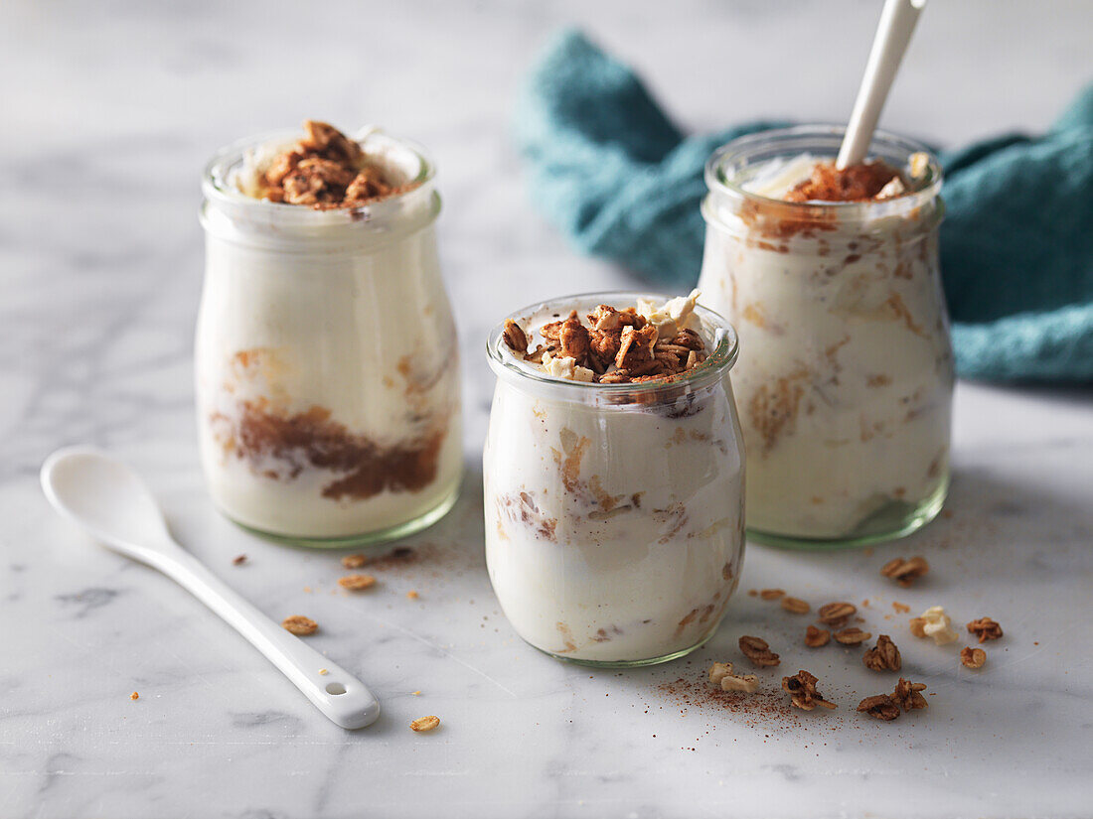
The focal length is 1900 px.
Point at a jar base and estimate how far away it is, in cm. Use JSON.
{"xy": [364, 536], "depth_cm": 53.1}
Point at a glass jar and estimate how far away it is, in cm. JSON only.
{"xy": [833, 345], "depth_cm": 49.6}
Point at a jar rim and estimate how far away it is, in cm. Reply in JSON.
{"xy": [616, 391], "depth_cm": 44.3}
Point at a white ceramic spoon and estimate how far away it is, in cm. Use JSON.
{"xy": [153, 545], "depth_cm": 52.1}
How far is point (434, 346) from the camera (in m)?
0.519
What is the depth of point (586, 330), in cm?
46.6
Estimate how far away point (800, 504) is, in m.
0.514
